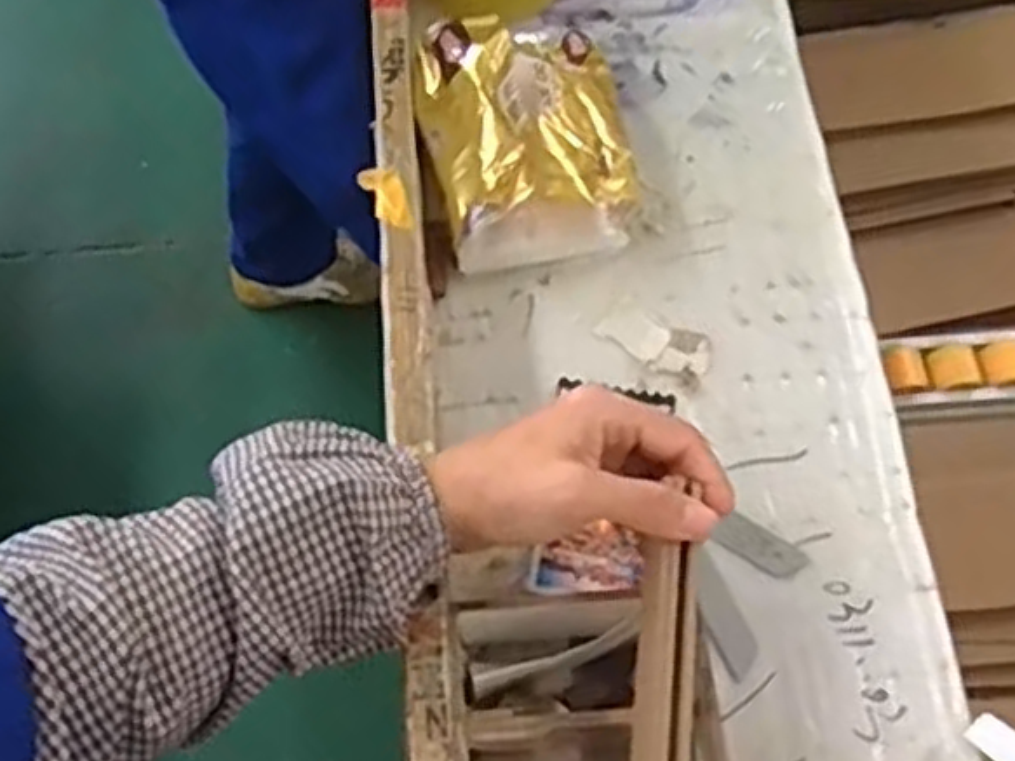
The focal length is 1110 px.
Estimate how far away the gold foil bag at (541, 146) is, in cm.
61.6
